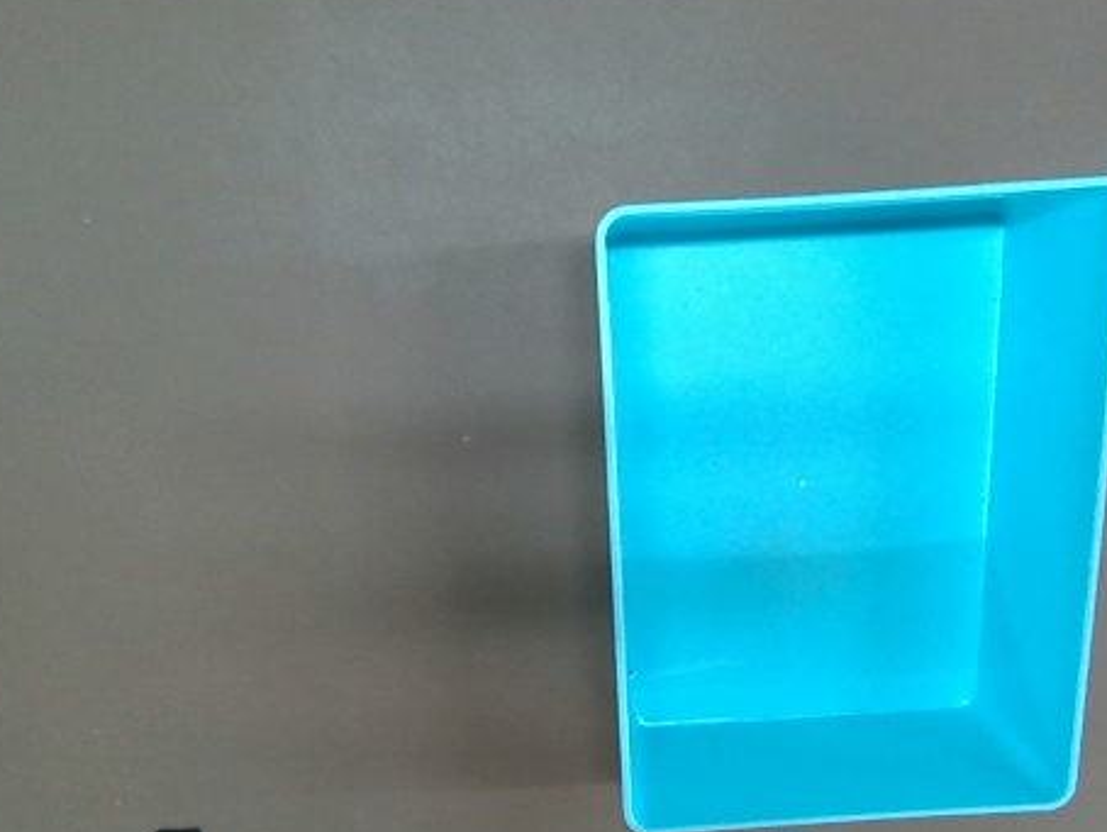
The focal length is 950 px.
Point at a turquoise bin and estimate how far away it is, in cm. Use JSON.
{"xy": [859, 389], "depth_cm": 53.8}
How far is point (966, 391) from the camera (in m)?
0.537
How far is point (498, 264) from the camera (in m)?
0.520
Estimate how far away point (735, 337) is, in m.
0.530
